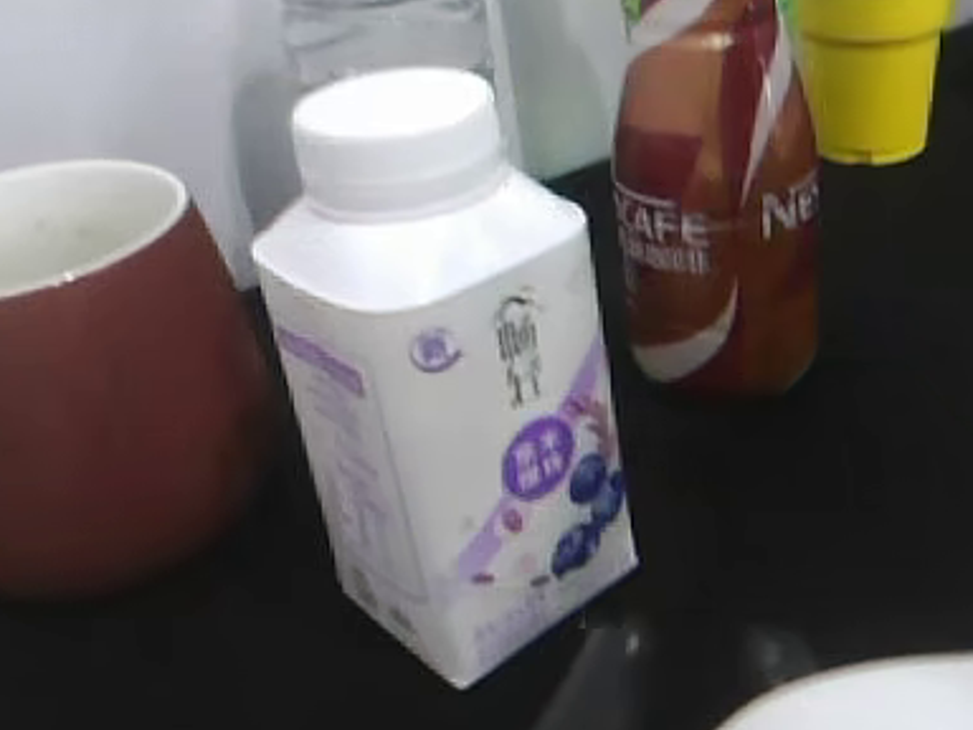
Relative to the small white carton at 454,376, tell me if the yellow paper cup at 877,19 is right or left in the image. Return JSON.
Answer: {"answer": "right"}
is the small white carton at 454,376 more than 100 millimeters across
Return JSON.
Answer: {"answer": false}
Keeping the yellow paper cup at 877,19 where it is, which way must the brown coffee bottle at 715,135 be moved to reach it, right or left? Return JSON.
Answer: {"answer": "right"}
